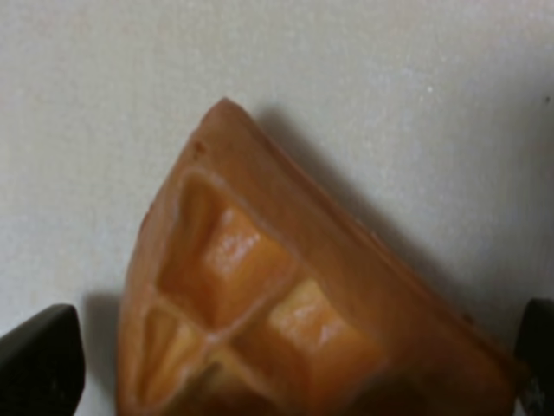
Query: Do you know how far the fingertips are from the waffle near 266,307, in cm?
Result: approx. 3.6 cm
